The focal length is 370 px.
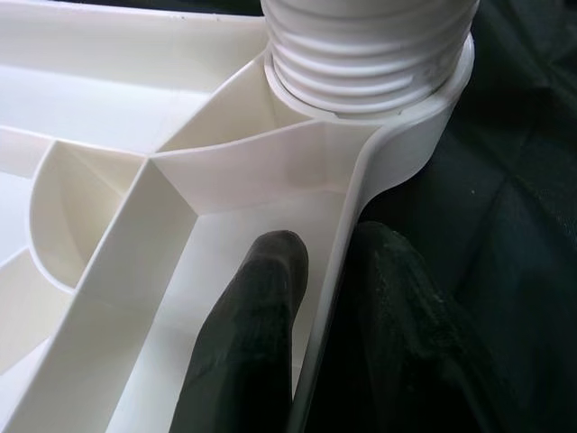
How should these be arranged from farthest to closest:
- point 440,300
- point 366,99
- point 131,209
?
point 131,209 → point 366,99 → point 440,300

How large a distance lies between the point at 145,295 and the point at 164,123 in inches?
3.30

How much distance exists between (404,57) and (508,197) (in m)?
0.07

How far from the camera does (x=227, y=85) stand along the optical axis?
5.08 inches

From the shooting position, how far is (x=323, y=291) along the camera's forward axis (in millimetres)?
75

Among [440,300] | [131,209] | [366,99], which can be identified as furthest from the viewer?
[131,209]

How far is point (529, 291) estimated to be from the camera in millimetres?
104

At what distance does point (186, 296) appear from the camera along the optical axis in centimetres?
12.7

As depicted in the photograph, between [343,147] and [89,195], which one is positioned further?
[89,195]

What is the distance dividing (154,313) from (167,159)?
5.4 cm

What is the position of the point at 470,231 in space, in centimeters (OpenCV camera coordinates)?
(5.6, 0.5, 11.4)

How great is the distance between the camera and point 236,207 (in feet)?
0.45

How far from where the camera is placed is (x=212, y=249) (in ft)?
0.44

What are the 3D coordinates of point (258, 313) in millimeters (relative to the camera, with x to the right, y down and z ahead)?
(-6, 16, 61)

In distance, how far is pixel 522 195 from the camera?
0.12m

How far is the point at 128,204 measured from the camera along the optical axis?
0.366 ft

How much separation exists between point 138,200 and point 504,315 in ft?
0.37

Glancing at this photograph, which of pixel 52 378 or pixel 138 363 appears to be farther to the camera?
pixel 138 363

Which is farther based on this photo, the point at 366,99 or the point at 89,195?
the point at 89,195

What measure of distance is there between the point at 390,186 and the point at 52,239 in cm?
11.1

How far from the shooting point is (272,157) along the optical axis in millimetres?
111

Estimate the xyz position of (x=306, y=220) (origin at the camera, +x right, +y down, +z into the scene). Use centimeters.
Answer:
(0.5, 0.2, 12.6)
